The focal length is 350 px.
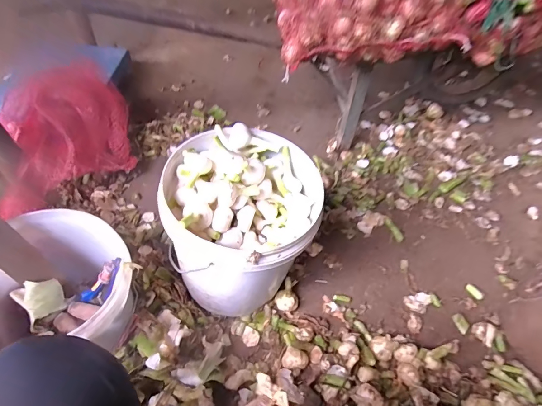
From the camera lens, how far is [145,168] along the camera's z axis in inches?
38.71

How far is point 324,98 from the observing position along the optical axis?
1270mm

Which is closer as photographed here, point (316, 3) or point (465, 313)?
point (316, 3)

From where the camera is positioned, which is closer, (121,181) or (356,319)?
(356,319)

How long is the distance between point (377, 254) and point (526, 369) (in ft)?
1.213

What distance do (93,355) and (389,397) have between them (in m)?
0.520

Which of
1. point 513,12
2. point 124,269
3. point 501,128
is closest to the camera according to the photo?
point 124,269

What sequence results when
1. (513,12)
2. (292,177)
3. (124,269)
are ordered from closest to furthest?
(124,269)
(292,177)
(513,12)

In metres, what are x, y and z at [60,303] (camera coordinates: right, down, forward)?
(-0.364, 0.174, 0.601)

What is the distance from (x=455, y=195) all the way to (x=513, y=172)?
26.0 centimetres

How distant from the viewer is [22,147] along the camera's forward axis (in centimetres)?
77.4

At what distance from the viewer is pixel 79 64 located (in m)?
0.910

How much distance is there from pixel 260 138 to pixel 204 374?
0.446 metres

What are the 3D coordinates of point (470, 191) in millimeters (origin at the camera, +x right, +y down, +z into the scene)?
(584, -34, 1019)

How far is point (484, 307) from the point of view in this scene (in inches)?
31.77

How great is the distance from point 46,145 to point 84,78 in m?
0.175

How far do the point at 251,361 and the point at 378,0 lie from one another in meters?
0.759

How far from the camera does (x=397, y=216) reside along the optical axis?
94.3 cm

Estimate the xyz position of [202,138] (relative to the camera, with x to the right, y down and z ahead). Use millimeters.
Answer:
(-124, -117, 632)

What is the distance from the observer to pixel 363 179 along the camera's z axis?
1.000m

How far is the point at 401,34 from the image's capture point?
713mm

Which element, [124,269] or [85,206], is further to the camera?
[85,206]

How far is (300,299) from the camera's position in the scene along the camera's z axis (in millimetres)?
772
